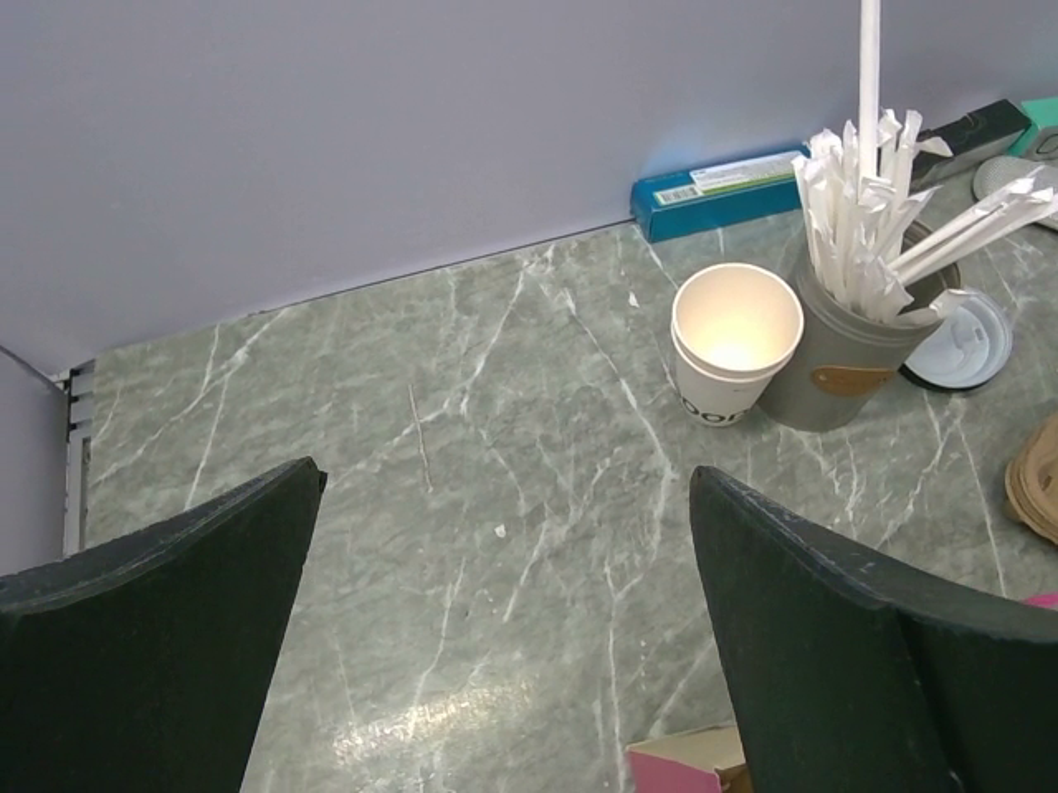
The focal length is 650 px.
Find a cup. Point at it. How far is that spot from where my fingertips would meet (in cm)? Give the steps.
Where the fingertips would meet: at (501, 477), depth ≈ 14.9 cm
Cup: at (736, 313), depth ≈ 45.8 cm
Forward = object depth − fingertip depth = 45.8 − 14.9 = 30.9 cm
Right of the fingertips ≈ 15.4 cm
Down from the fingertips ≈ -8.0 cm
Total distance = √(forward² + right² + down²) = √(30.9² + 15.4² + (-8.0)²) = 35.4 cm
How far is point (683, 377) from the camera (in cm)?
48.9
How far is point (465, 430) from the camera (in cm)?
55.5
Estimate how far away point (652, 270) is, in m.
0.63
